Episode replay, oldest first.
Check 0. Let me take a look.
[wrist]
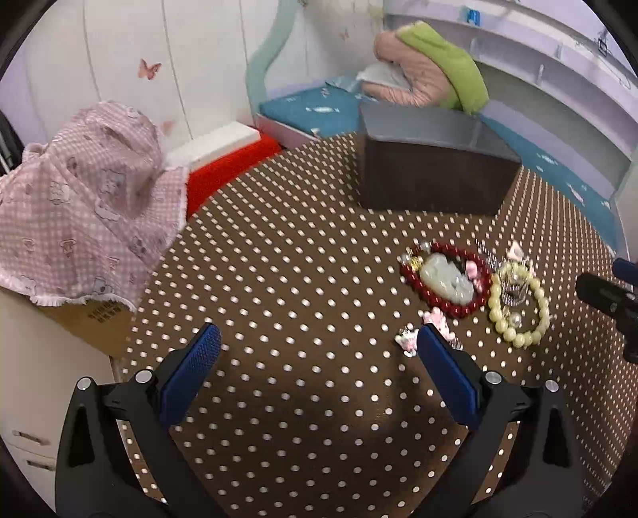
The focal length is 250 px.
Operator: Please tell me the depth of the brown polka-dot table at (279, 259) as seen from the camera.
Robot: 17.8 centimeters
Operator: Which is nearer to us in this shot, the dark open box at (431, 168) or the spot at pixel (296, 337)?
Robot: the spot at pixel (296, 337)
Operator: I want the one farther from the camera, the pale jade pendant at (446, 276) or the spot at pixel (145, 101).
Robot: the spot at pixel (145, 101)
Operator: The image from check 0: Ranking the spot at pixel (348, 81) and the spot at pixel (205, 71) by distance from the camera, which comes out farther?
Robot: the spot at pixel (348, 81)
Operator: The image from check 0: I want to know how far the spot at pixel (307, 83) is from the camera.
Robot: 128.3 centimeters
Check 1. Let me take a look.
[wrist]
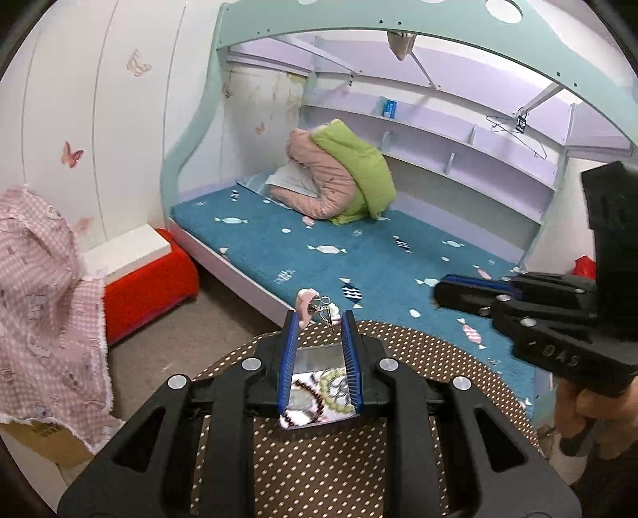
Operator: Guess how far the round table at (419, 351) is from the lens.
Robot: 36.1 centimeters
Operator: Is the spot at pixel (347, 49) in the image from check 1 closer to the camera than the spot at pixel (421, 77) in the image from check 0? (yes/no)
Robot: no
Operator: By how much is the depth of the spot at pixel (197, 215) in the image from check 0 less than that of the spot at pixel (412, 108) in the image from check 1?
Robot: 110.5 centimeters
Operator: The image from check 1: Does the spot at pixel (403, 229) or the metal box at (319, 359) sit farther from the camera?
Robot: the spot at pixel (403, 229)
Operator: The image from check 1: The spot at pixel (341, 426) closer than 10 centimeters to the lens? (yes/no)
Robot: no
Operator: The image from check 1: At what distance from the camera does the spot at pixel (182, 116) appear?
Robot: 99.2 centimeters
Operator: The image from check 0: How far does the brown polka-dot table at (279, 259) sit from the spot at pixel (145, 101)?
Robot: 126.7 centimeters
